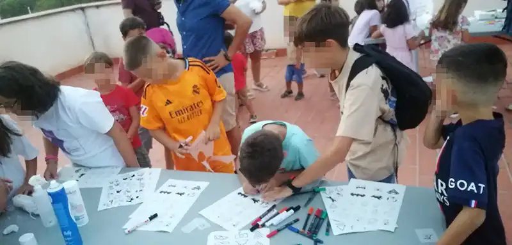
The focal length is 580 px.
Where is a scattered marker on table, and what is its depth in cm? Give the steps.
Location: (141, 224)
Opposite edges: (125, 233), (157, 214)
Span in the image = √((157 - 125)² + (233 - 214)²) = 37 px
Actual span ≈ 13.0 cm
Depth = focal length · actual span / span in the image = 580 · 13.0 / 37 = 203.8 cm
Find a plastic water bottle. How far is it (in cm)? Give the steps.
Location: (76, 203)
Opposite edges: (69, 180), (83, 225)
Span in the image = √((83 - 69)² + (225 - 180)²) = 47 px
Actual span ≈ 16.2 cm
Depth = focal length · actual span / span in the image = 580 · 16.2 / 47 = 199.9 cm
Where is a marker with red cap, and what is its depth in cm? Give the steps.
Location: (267, 220)
Opposite edges: (249, 230), (287, 207)
Span in the image = √((287 - 249)² + (230 - 207)²) = 44 px
Actual span ≈ 14.6 cm
Depth = focal length · actual span / span in the image = 580 · 14.6 / 44 = 192.5 cm
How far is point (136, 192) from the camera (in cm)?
221.0
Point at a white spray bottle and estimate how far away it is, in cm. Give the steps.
Location: (43, 201)
Opposite edges: (34, 175), (50, 226)
Span in the image = √((50 - 34)² + (226 - 175)²) = 53 px
Actual span ≈ 19.0 cm
Depth = focal length · actual span / span in the image = 580 · 19.0 / 53 = 207.9 cm
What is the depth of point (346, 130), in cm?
185.4
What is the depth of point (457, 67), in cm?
163.4
